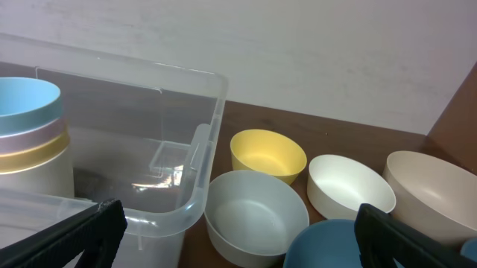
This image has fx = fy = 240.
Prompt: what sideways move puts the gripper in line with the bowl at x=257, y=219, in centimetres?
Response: 2.6 centimetres right

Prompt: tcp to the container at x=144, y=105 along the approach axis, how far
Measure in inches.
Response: 10.8 inches

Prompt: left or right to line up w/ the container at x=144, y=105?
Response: left

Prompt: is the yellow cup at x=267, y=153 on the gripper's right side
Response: yes

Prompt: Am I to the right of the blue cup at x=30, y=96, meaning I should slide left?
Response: yes

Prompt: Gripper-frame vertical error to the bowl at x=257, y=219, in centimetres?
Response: 15.3 centimetres down

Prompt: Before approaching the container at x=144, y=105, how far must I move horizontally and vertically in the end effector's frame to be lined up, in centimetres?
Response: 13.9 centimetres left, 4.1 centimetres down

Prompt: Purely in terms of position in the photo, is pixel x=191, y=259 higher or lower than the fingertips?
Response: lower

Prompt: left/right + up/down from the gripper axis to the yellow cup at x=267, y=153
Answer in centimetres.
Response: 5.2 centimetres right, 13.6 centimetres down

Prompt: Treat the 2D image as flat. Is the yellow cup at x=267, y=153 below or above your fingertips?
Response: above

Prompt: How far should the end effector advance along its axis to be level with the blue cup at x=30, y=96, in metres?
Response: 0.140 metres

